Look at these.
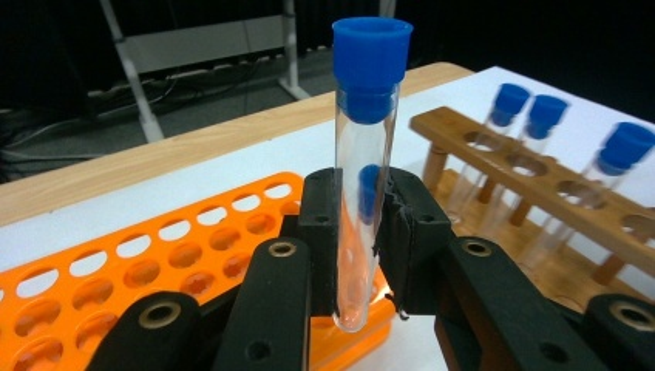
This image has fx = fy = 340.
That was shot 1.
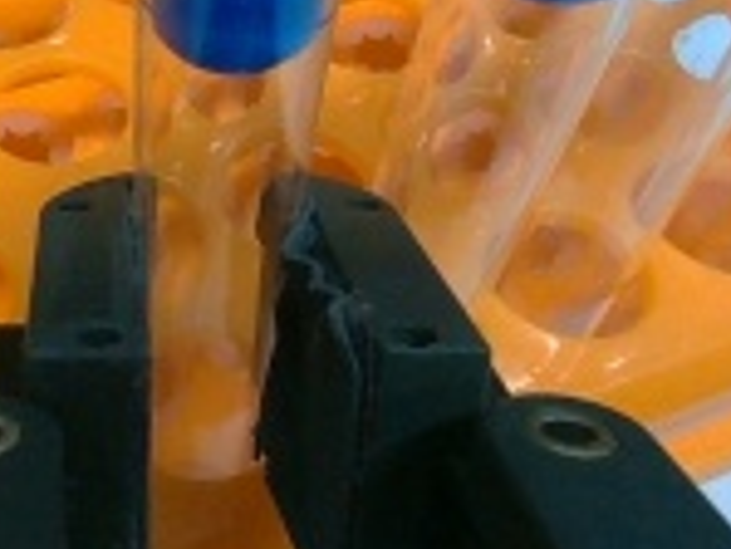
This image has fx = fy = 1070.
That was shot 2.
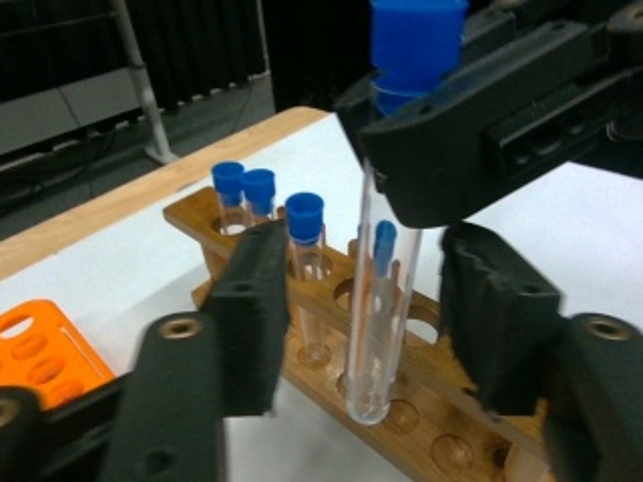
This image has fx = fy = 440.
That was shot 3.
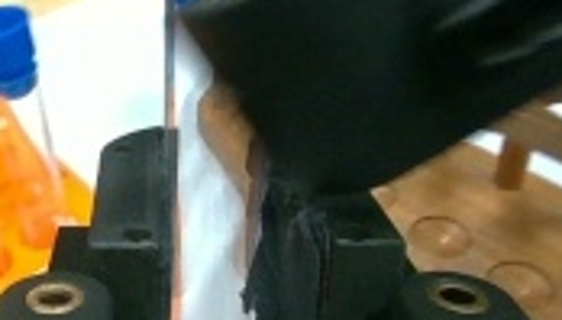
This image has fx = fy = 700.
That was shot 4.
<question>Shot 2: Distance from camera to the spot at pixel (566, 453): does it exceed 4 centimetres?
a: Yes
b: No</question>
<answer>a</answer>
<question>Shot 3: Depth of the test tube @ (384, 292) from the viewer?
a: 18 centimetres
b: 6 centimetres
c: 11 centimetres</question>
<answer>c</answer>
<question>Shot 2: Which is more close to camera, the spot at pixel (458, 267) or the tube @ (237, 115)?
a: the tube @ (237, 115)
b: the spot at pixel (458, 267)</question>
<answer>a</answer>
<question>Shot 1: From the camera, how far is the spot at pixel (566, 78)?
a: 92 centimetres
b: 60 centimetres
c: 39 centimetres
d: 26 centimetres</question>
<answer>a</answer>
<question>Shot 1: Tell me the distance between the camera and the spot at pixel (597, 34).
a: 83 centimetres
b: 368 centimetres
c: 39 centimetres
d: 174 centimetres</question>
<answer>a</answer>
